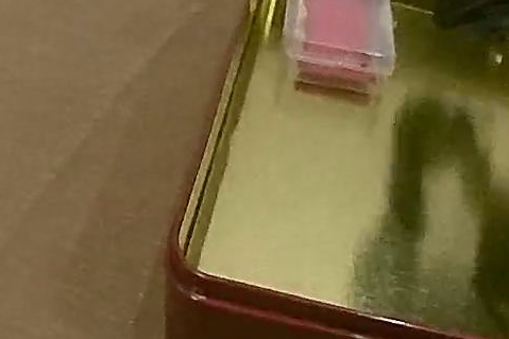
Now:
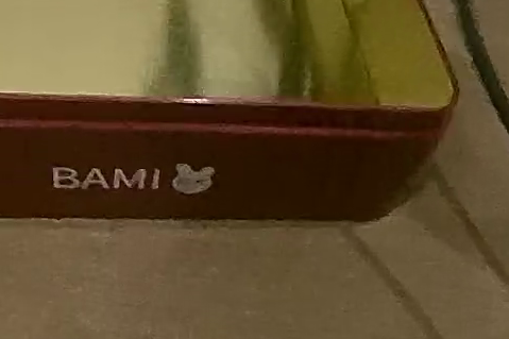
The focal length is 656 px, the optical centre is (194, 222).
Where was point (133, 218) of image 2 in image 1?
out of view
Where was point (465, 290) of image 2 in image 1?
out of view
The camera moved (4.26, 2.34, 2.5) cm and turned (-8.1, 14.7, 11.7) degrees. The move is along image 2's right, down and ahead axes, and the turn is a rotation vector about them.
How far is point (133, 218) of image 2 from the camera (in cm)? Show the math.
Match in image 1: out of view, so can't triangulate
Depth by eye ≈ 18.8 cm
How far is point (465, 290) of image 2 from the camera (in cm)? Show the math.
Match in image 1: out of view, so can't triangulate
Depth by eye ≈ 19.1 cm
